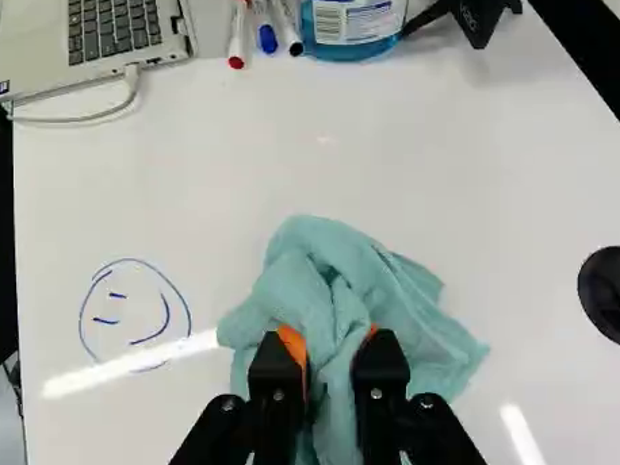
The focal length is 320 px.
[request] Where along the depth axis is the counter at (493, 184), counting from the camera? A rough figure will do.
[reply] Around 30 centimeters
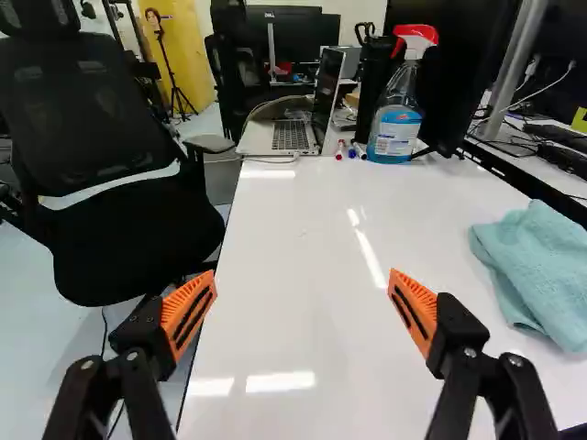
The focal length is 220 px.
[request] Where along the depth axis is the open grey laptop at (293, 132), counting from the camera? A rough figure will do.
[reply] Around 68 centimeters
